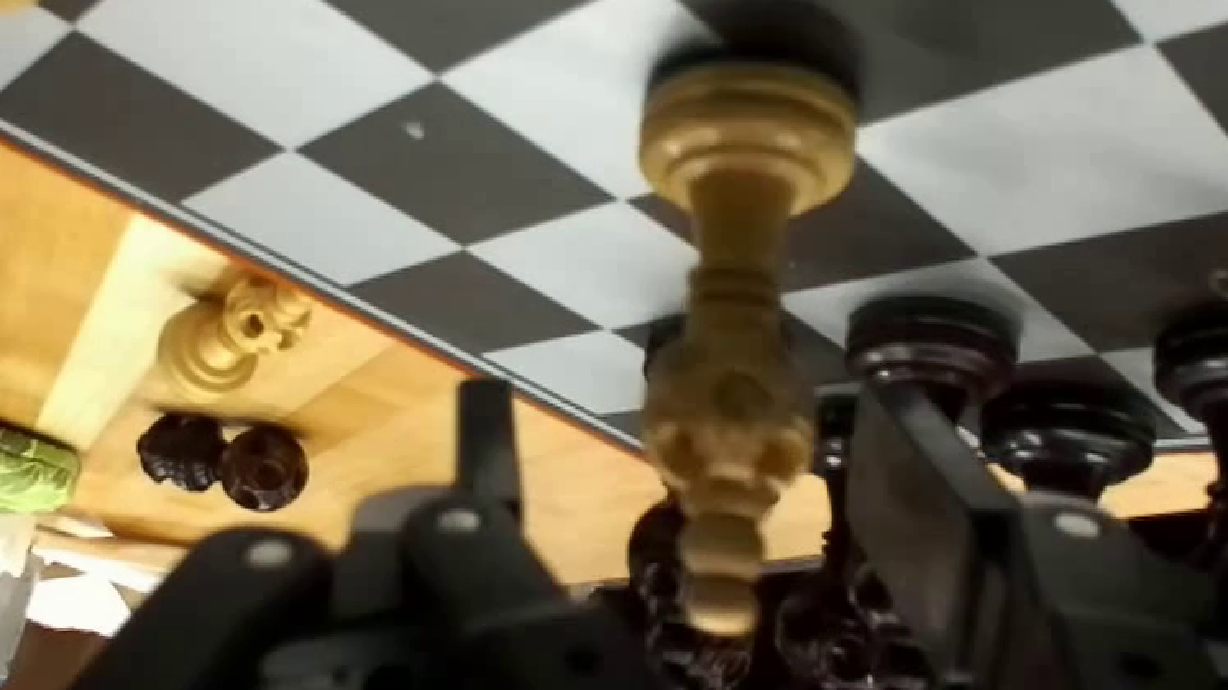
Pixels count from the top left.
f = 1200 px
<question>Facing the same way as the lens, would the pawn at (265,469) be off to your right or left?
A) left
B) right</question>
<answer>A)</answer>
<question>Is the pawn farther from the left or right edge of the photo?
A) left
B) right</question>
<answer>B)</answer>
